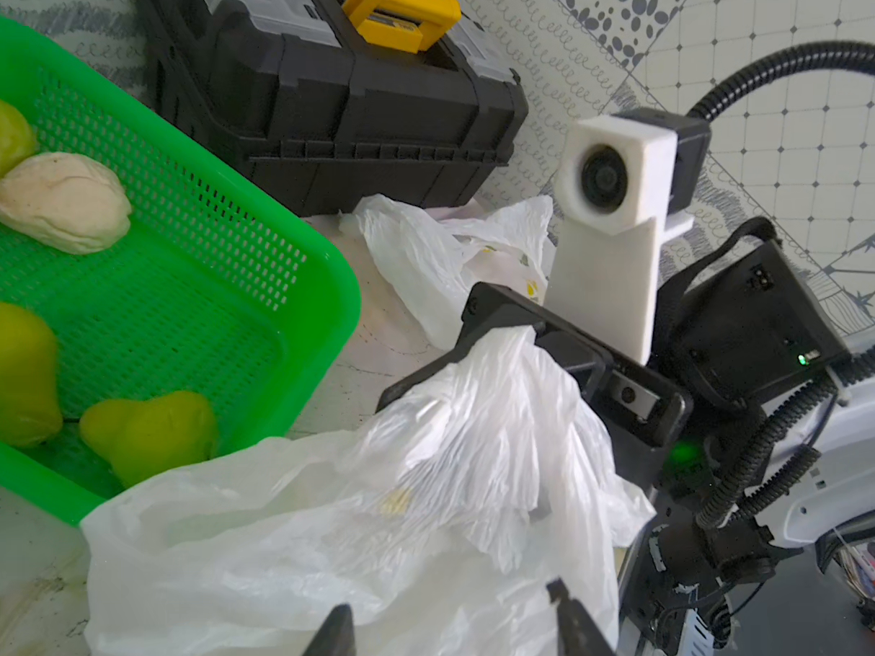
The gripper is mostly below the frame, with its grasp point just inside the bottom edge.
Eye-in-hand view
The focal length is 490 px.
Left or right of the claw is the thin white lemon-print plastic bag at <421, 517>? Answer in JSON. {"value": "left"}
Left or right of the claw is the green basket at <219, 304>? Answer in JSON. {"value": "left"}
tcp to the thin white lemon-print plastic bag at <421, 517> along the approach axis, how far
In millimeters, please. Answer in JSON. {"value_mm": 42}
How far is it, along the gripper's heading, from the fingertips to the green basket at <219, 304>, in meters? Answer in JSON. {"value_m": 0.354}
